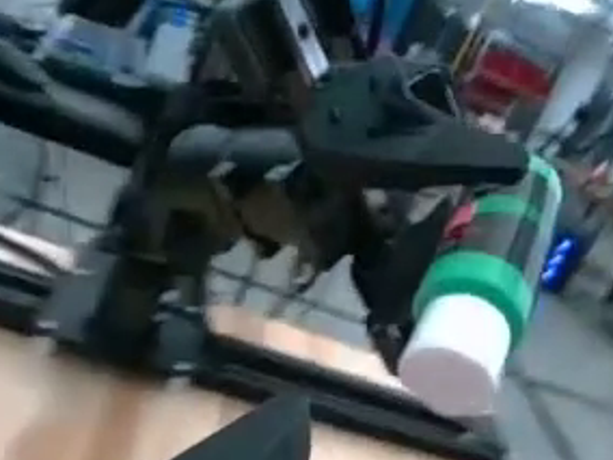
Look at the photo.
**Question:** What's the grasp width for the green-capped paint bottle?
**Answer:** Close to 3 centimetres.

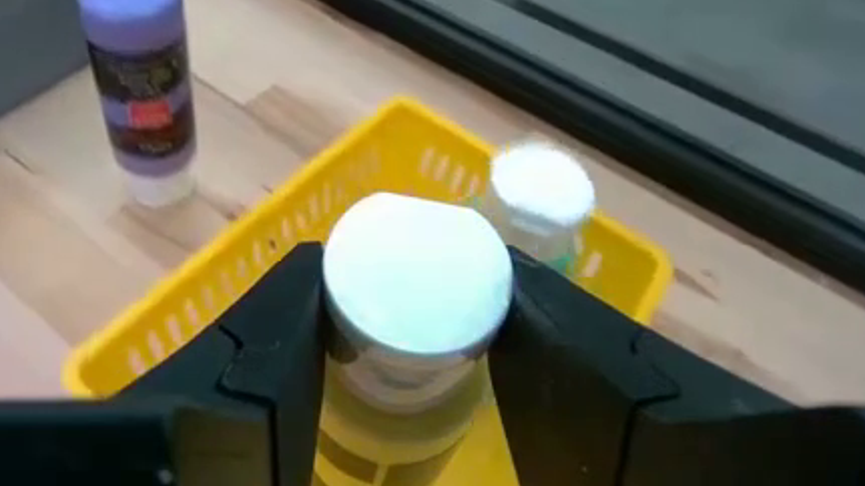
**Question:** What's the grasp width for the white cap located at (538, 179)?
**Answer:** Close to 3 centimetres.

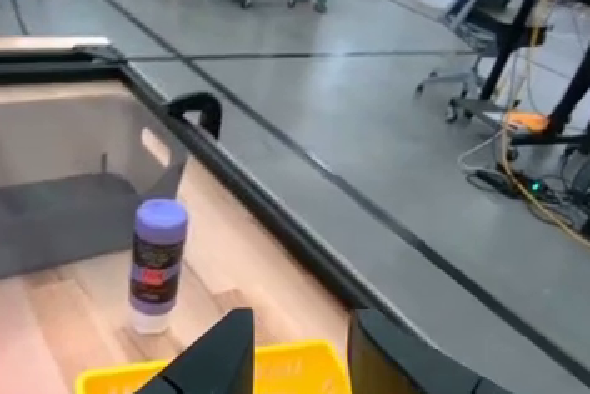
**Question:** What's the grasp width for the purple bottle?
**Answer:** Close to 3 centimetres.

